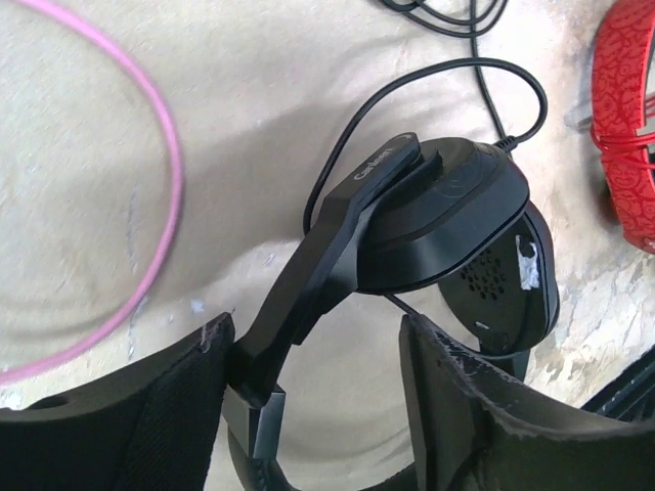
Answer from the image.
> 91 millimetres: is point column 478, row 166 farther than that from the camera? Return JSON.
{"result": true}
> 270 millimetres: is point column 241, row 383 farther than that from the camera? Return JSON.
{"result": false}
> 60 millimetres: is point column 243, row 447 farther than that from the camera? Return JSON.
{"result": true}
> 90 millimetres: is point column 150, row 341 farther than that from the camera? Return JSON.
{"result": true}
